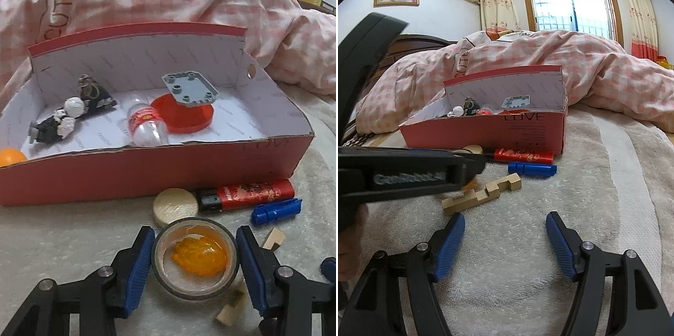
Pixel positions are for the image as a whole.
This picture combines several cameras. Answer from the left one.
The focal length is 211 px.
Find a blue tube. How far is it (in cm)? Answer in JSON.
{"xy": [276, 211], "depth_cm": 14.7}
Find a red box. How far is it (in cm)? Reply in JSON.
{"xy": [138, 176], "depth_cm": 13.5}
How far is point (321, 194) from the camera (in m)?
0.17
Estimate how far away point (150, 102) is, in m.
0.23
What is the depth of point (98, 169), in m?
0.12
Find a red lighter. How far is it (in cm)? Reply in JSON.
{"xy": [250, 194], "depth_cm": 15.5}
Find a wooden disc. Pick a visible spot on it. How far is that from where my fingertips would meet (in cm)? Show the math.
Where the fingertips would meet: at (194, 230), depth ≈ 13.1 cm
Wooden disc: at (176, 206), depth ≈ 14.1 cm
Forward = object depth - fingertip depth = 14.1 - 13.1 = 1.0 cm
Right of the fingertips ≈ -1.2 cm
Down from the fingertips ≈ -1.4 cm
Distance = √(forward² + right² + down²) = √(1.0² + (-1.2)² + (-1.4)²) = 2.1 cm
